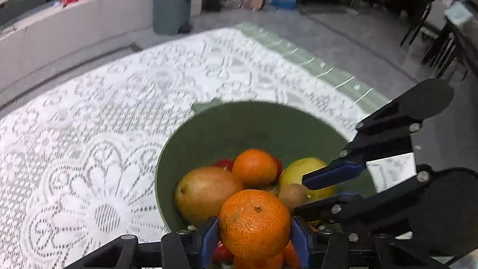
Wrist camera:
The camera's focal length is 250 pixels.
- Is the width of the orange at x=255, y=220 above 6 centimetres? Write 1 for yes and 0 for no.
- 0
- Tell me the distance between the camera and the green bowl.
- 26.5 centimetres
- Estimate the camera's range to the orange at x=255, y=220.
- 13.7 centimetres
